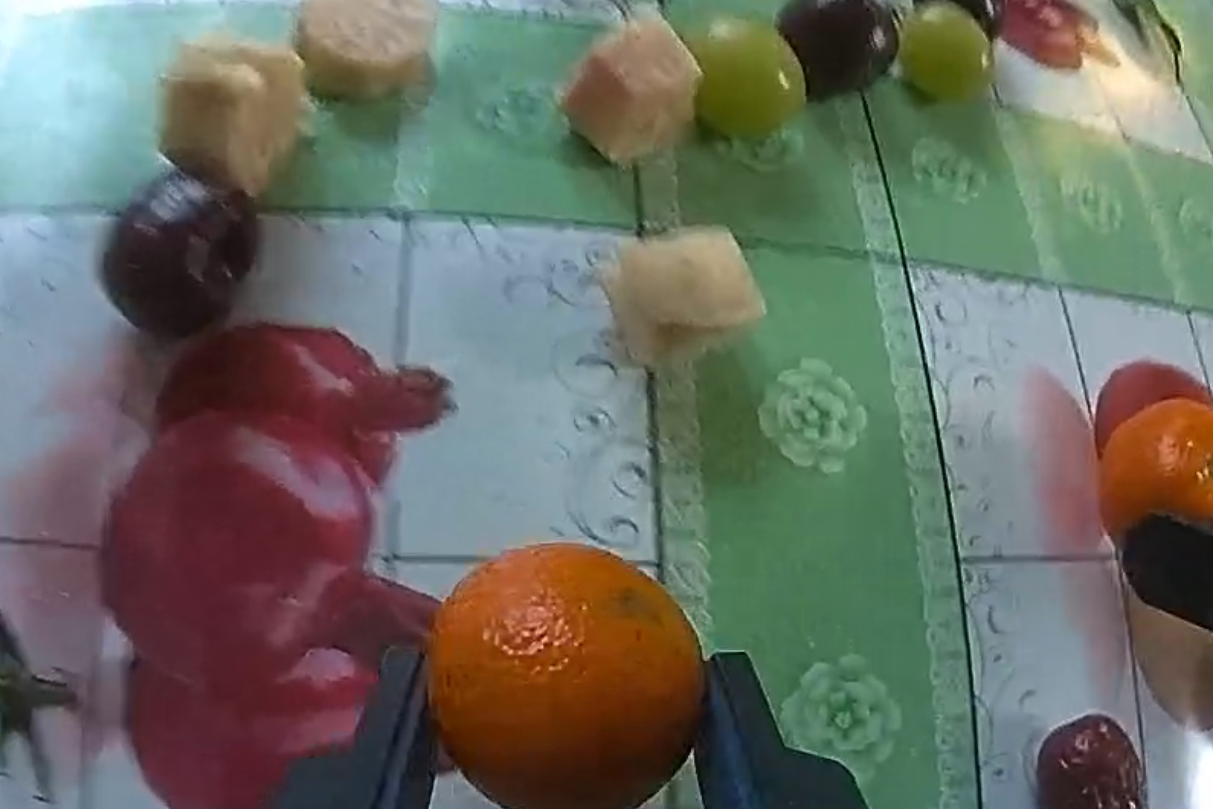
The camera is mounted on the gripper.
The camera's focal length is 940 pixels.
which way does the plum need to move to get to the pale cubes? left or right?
right
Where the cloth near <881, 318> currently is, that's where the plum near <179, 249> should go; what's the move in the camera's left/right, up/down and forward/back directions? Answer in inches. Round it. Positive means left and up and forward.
(-5, 0, 2)
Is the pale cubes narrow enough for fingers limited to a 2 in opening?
Yes.
